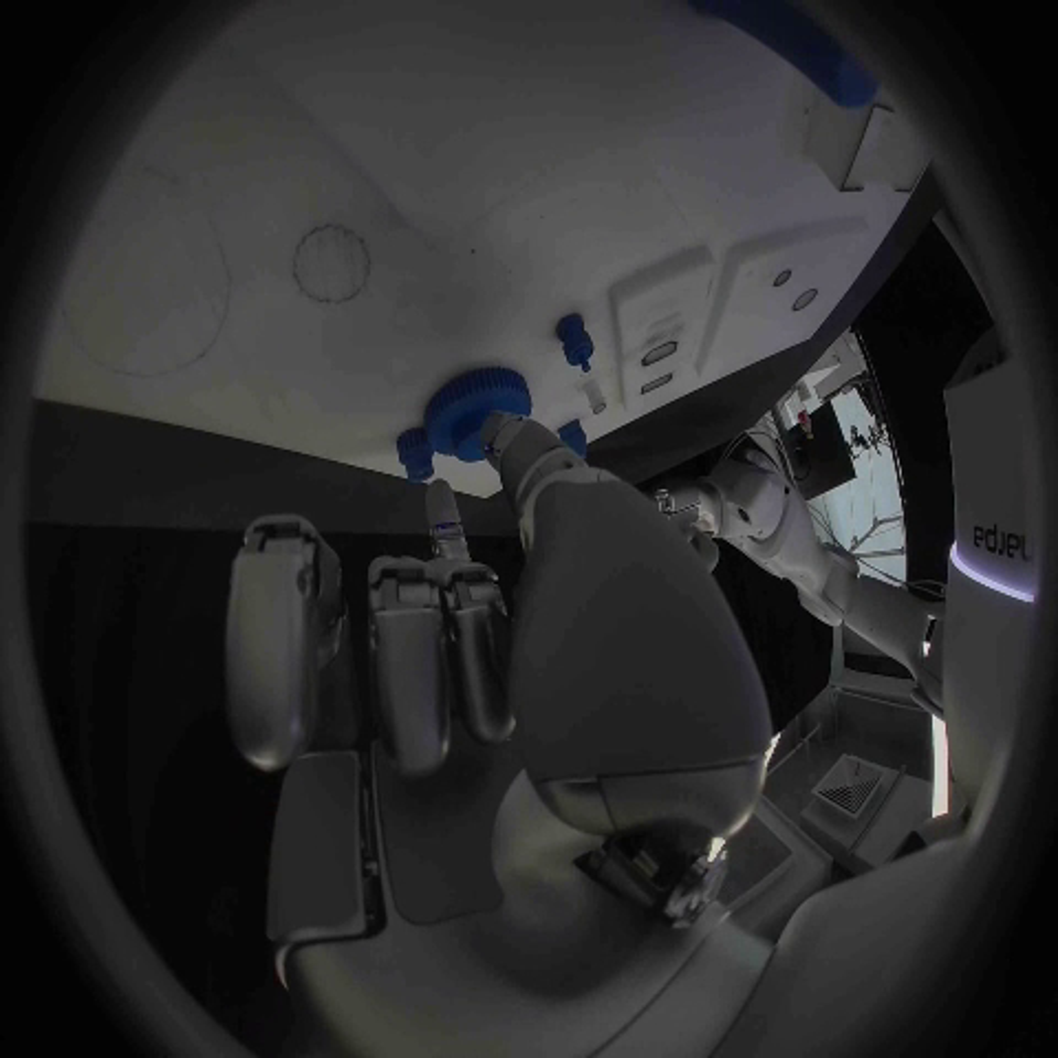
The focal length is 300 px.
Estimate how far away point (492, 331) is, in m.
0.120
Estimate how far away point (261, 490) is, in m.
0.146
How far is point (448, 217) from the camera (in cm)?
6.8
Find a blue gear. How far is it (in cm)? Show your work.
Position in the image: (457, 413)
Edge pixels: (434, 450), (514, 373)
Span in the image = √((514 - 434)² + (450 - 373)²) = 111 px
Physical span ≈ 5.5 cm
Depth = focal length × physical span / span in the image = 300 × 5.5 / 111 = 14.9 cm
